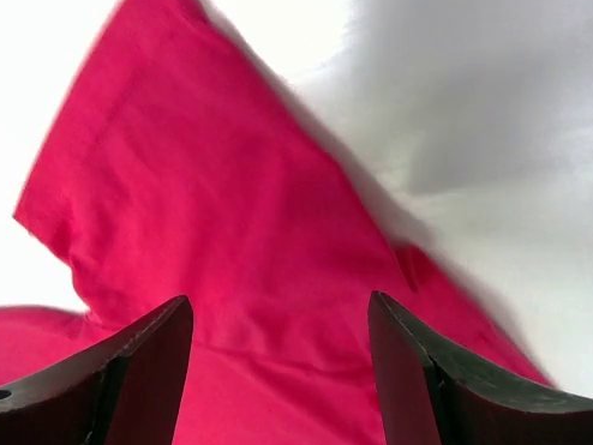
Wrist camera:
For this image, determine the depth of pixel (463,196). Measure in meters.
0.17 m
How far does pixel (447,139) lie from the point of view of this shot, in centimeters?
16 cm
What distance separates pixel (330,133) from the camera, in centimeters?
17 cm
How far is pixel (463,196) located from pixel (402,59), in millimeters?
52 mm
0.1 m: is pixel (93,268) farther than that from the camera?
yes
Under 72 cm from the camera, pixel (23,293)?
yes
